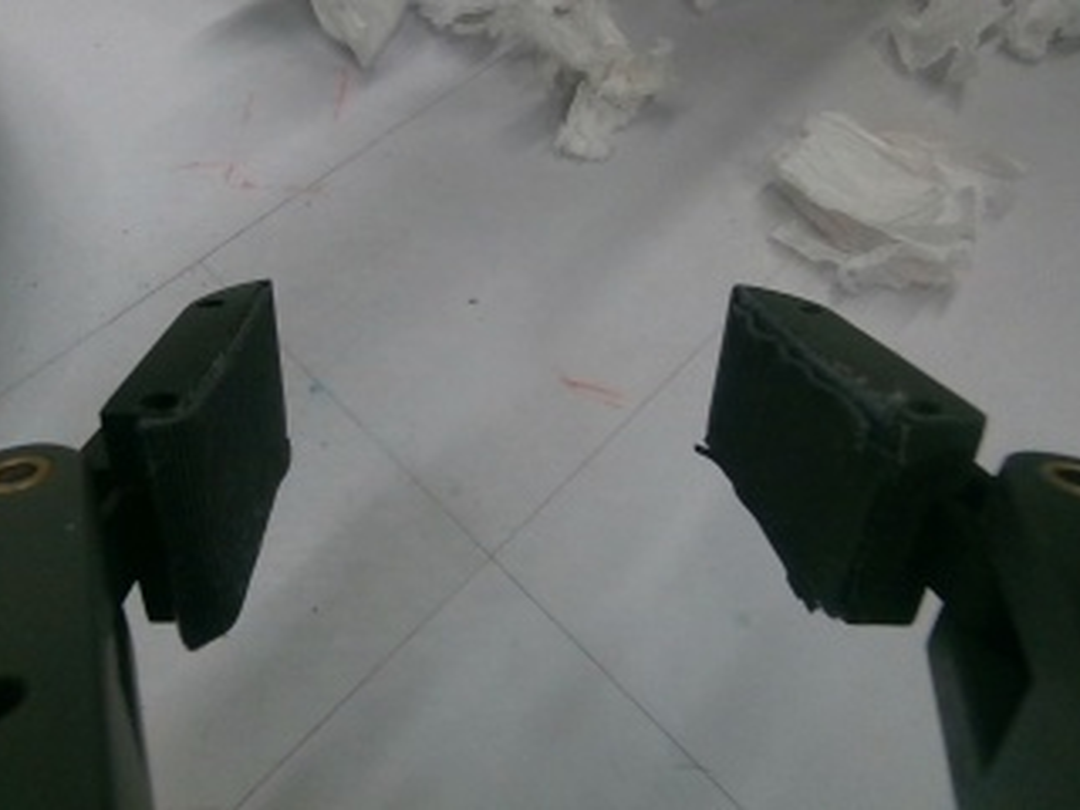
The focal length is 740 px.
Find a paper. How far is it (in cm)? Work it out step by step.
Pixel: (889, 194)
Edges: (777, 184), (973, 236)
Span in pixels = √((973 - 777)² + (236 - 184)²) = 203 px
True span ≈ 4.5 cm
Distance from the camera = focal length · true span / span in pixels = 740 · 4.5 / 203 = 16.4 cm
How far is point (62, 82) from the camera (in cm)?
18.8
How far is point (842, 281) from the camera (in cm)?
16.9
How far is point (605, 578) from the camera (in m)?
0.139
